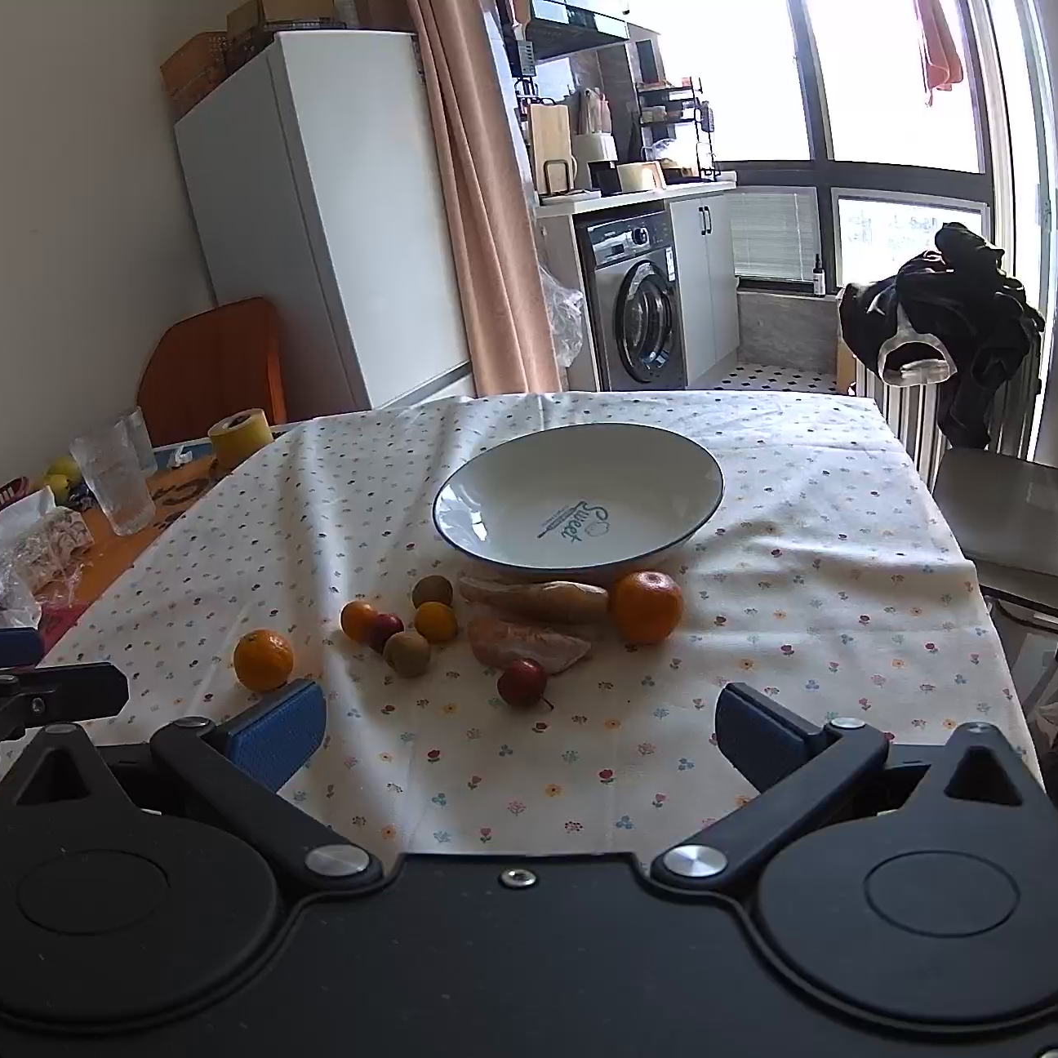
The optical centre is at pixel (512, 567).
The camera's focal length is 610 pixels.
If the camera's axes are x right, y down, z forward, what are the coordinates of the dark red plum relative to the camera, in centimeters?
-8.3, 5.7, 36.9
